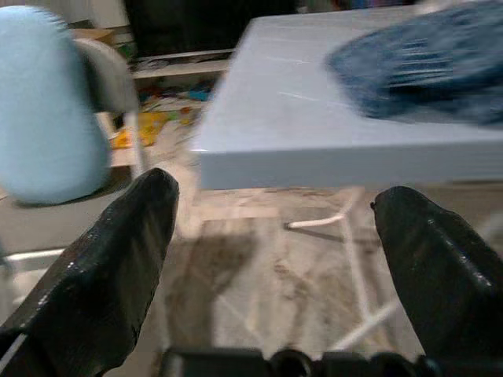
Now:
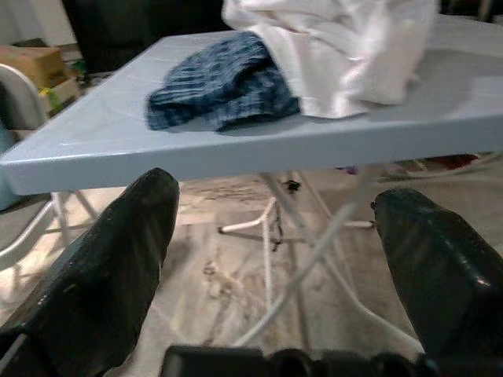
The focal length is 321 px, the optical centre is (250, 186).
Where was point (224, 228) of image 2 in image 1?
[291, 224]
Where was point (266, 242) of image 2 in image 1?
[349, 242]
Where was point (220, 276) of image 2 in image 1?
[292, 275]
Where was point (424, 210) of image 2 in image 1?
on the gripper
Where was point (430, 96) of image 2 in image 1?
out of view
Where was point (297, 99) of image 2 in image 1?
out of view
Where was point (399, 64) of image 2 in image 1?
out of view
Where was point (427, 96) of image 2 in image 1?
out of view
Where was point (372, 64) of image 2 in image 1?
out of view
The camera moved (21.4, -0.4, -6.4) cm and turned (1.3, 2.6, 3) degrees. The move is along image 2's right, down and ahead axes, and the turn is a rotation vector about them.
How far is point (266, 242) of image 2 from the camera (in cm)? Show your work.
Same point in image 1: (349, 242)
Lens distortion: small
With the camera's turn undone = (349, 242) rotated by (-1.3, -2.6, -3) degrees = (337, 244)
Disparity in x = 337 − 266 = 71 px
Pixels from centre = 337 − 250 = 87 px
Depth = (focal length × move right − pixels from centre × move ahead) / disparity = (321 × 21.4 − 87 × (-6.4)) / 71 = (6869.4 − (-556.8)) / 71 = 7426.2 / 71 = 104.6 cm
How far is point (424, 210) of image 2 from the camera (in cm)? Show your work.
Same point in image 1: it moves with the camera, so can't triangulate
Depth by eye ≈ 8.1 cm
